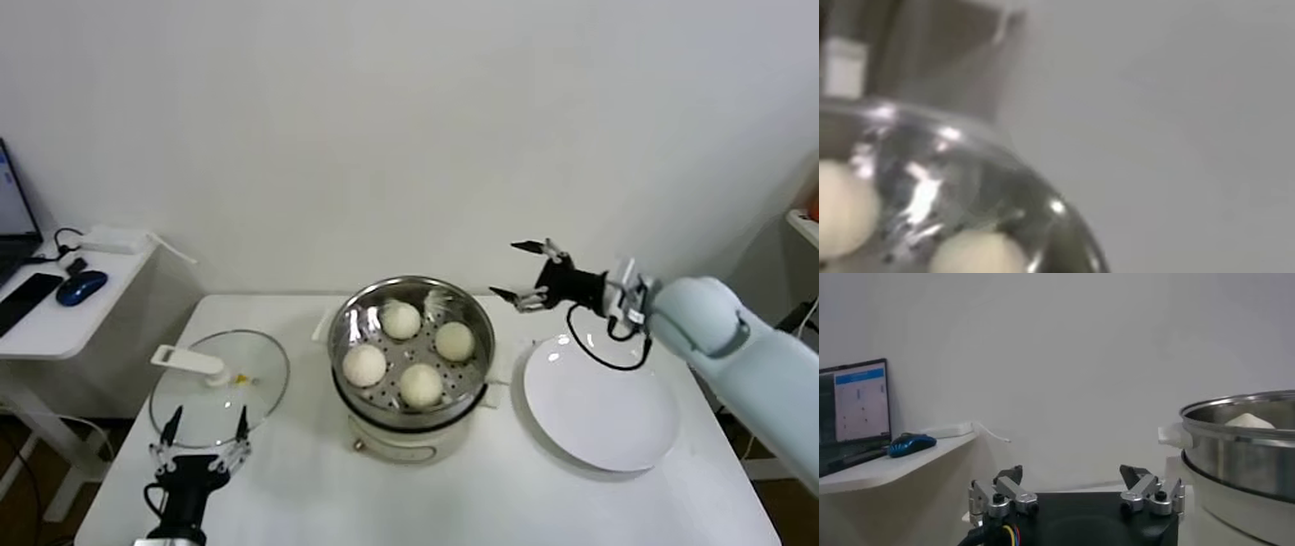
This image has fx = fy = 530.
The surface at (1113, 108): how much farther than the surface at (908, 232), in cm?
Answer: 30.1 cm
Quick one: the surface at (823, 212) nearer the lens than the surface at (989, 215)? (Y/N)
Answer: Y
distance from camera to the surface at (1165, 140), in cm?
Answer: 63.3 cm
Which of the surface at (1155, 171) or the surface at (1012, 265) is the shorter distance from the camera?
Answer: the surface at (1012, 265)
distance the surface at (908, 232) and the surface at (1155, 171)
(in cm)
Answer: 30.9 cm
